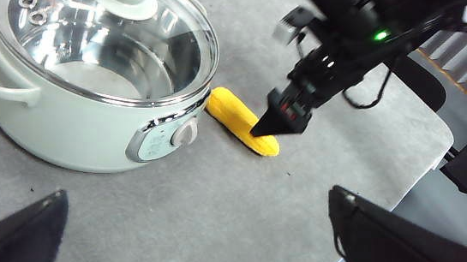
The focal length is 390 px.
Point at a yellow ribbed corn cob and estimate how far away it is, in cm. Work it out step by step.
Position in the image: (224, 106)
Endpoints: (234, 134), (253, 113)
Size in pixels = sqrt((253 - 234)**2 + (134 - 113)**2) = 28 px
Physical size ~ 4.1 cm
Distance = focal length * physical size / size in pixels = 390 * 4.1 / 28 = 57.1 cm
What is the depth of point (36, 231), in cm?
10.8
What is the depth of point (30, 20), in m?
0.397
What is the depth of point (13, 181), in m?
0.404
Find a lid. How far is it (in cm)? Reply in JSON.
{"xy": [155, 49], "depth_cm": 51.6}
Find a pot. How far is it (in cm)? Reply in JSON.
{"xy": [100, 56], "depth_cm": 52.7}
